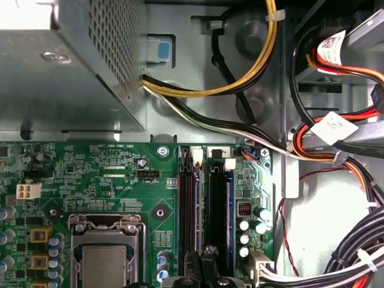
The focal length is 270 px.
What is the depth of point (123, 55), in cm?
11.6
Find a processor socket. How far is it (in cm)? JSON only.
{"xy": [105, 263], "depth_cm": 18.2}
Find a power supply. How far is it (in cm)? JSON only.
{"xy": [35, 74], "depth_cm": 7.5}
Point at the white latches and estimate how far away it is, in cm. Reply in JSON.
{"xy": [230, 164], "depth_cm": 17.4}
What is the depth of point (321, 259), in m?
0.206
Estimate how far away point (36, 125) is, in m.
0.174
